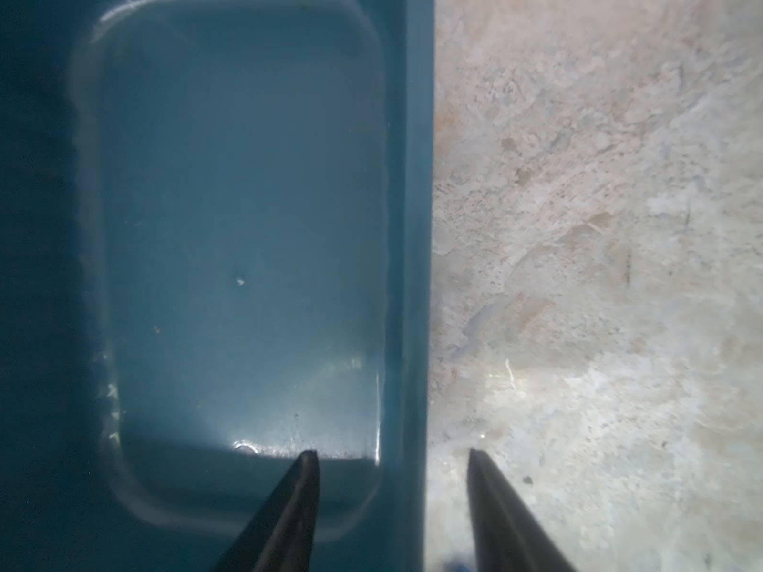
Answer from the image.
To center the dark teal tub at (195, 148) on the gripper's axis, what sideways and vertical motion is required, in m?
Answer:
left by 0.083 metres, then up by 0.075 metres
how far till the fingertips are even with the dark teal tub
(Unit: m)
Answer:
0.088 metres
